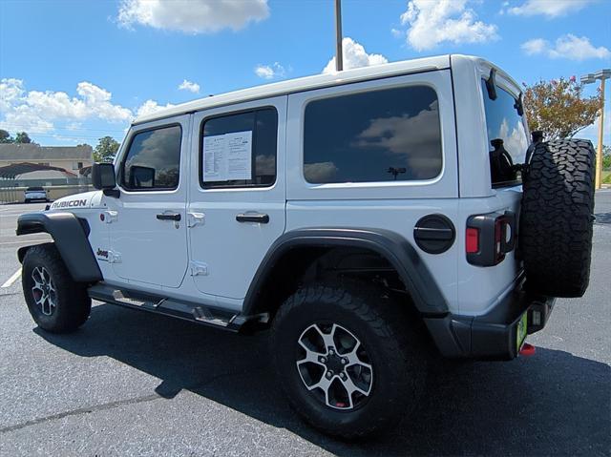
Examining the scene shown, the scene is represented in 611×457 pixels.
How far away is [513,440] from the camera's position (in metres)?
2.44

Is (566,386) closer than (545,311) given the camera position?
No

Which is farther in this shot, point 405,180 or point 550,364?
point 550,364

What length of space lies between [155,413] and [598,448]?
2608 millimetres

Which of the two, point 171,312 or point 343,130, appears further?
point 171,312

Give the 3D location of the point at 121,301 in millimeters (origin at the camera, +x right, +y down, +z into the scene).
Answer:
(-1509, 596, 3535)

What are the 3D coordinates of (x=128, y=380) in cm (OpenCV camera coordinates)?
(-134, 115, 326)

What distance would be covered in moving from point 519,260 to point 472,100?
0.97 meters

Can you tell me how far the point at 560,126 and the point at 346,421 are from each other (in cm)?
1372

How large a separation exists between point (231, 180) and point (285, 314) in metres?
1.00

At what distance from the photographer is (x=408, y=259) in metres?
2.16

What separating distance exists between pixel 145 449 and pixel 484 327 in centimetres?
196

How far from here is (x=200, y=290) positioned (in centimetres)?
315

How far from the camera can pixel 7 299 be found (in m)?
5.51

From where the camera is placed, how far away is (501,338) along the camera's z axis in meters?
2.05

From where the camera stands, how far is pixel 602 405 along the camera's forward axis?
2.77 meters

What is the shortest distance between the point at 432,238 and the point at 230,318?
150 cm

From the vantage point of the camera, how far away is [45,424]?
106 inches

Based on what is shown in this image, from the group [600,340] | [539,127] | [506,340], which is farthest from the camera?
[539,127]

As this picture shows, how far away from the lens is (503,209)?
225 cm

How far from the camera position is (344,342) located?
2.46 metres

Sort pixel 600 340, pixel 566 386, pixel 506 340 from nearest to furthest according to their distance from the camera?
1. pixel 506 340
2. pixel 566 386
3. pixel 600 340

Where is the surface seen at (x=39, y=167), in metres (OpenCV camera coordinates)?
(-32.86, -7.55, 53.22)
